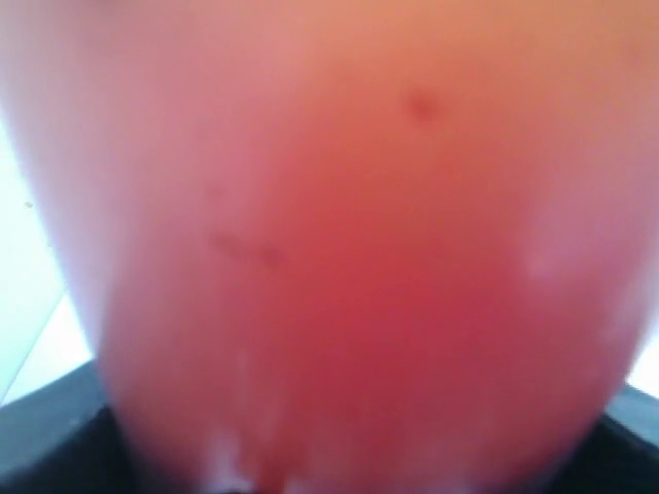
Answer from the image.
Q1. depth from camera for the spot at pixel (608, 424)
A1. approx. 7.4 cm

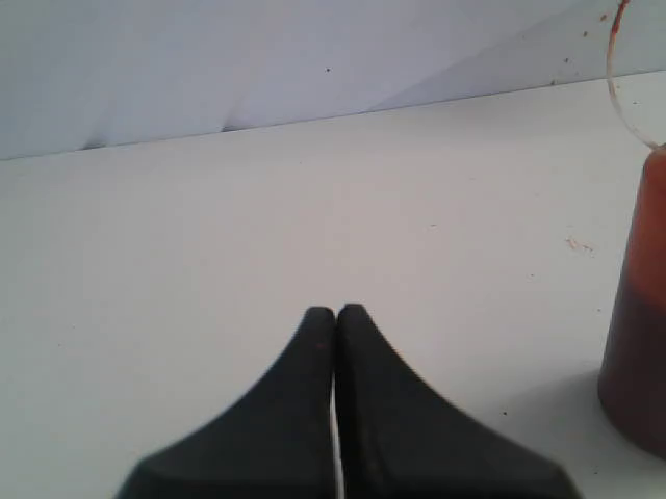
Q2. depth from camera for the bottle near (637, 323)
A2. approx. 23.2 cm

